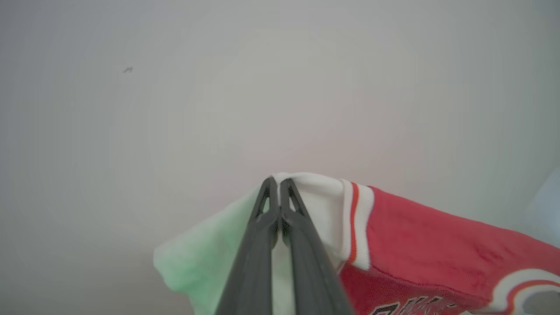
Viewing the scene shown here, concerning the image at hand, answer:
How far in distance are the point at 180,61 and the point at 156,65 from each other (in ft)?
0.070

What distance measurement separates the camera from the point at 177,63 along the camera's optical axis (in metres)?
0.193

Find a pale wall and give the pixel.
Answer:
(280, 78)

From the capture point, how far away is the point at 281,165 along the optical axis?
0.240 meters

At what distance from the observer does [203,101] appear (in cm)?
20.6

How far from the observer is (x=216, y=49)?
197 mm

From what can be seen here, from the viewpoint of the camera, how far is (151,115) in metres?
0.201

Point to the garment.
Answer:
(437,254)

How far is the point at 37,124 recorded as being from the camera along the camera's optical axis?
0.183 meters

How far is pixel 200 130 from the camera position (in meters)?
0.213

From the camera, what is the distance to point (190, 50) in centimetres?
19.3

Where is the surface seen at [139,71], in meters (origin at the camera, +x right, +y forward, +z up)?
(-0.125, 0.190, 0.072)

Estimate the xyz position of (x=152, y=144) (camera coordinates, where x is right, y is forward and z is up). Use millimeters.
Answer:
(-122, 208, 7)

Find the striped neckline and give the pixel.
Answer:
(525, 284)
